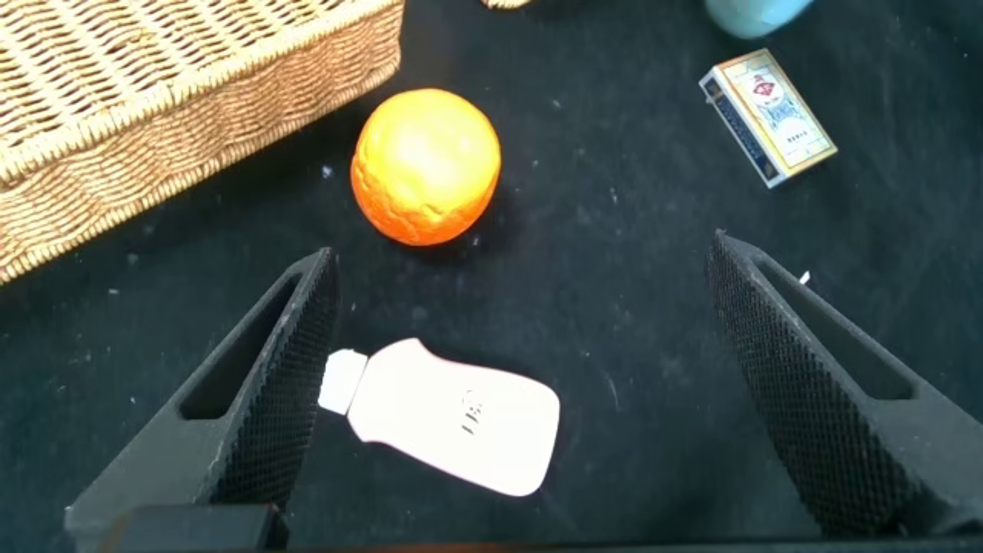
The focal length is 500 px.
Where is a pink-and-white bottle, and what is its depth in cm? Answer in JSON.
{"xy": [446, 415], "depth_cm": 22.2}
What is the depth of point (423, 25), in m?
0.324
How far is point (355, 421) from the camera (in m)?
0.216
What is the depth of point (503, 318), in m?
0.275
